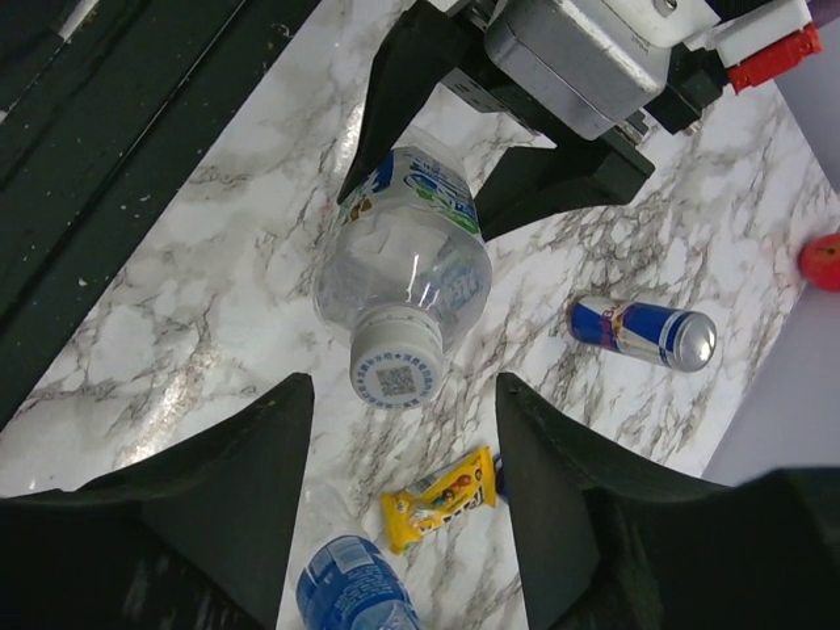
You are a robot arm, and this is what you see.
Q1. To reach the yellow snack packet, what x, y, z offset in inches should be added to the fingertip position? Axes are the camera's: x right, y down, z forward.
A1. (1.7, 5.4, 13.0)

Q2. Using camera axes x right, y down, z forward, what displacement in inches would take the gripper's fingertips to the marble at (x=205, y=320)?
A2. (-6.2, -0.7, 9.2)

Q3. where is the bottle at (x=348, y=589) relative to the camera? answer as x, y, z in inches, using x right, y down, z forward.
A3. (-1.8, 6.4, 12.1)

